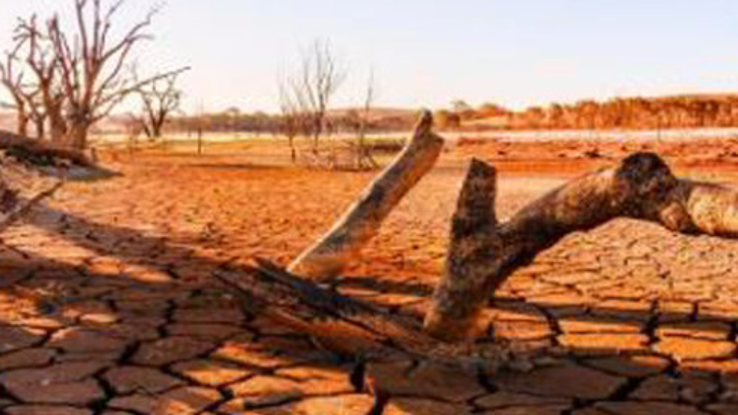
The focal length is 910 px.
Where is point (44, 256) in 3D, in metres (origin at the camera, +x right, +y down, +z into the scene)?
(-2.15, 0.33, 6.01)

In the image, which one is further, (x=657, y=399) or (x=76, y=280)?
(x=76, y=280)

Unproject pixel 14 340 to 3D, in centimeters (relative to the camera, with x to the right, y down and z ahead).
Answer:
(-150, 56, 384)

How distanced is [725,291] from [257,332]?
2.84 metres

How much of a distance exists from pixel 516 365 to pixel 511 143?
22.1m

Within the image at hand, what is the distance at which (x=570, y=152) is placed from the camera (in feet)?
70.4

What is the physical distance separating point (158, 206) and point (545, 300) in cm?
574

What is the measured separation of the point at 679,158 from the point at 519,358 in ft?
52.0

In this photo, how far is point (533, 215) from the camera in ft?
11.2

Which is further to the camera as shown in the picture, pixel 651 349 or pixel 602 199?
pixel 651 349

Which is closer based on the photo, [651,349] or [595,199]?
[595,199]

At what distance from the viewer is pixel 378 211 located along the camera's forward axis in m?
5.60

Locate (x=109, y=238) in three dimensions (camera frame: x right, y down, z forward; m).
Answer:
(-2.02, 0.24, 7.05)

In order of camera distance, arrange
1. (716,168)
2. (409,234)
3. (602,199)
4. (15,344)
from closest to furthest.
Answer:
(602,199) < (15,344) < (409,234) < (716,168)

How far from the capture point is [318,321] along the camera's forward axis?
3649 millimetres

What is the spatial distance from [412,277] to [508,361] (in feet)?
6.80

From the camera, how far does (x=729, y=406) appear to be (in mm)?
3200

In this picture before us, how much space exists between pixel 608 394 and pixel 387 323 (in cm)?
86

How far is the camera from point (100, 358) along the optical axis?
362 cm

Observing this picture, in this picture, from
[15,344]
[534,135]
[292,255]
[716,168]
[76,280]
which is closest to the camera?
[15,344]

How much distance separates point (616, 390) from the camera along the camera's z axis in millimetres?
3375

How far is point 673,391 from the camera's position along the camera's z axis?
3.36m

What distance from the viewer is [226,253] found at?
6.44m
